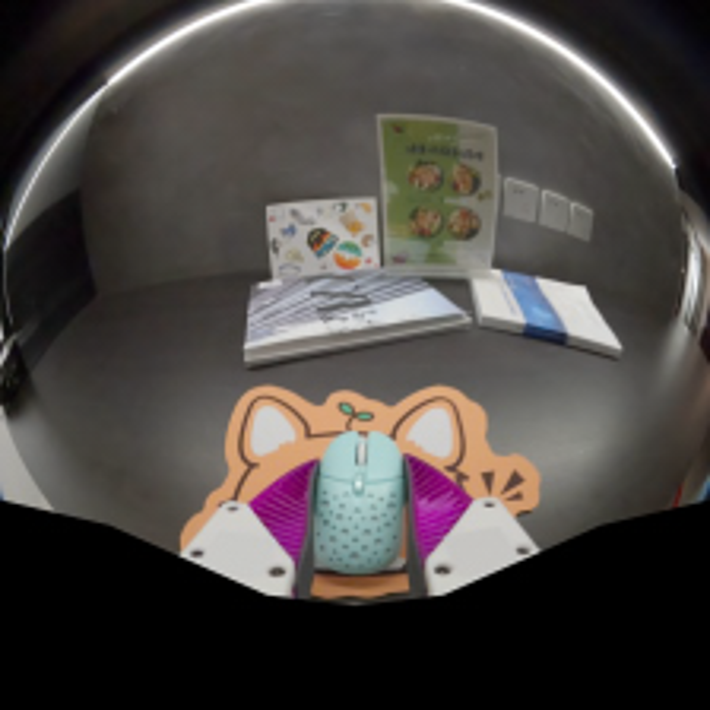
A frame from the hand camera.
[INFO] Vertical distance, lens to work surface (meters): 0.200
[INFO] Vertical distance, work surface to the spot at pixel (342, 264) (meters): 0.024
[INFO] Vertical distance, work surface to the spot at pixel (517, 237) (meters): 0.101
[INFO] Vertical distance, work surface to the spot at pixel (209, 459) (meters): 0.000
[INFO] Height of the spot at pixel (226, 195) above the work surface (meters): 0.185
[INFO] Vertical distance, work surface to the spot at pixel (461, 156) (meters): 0.251
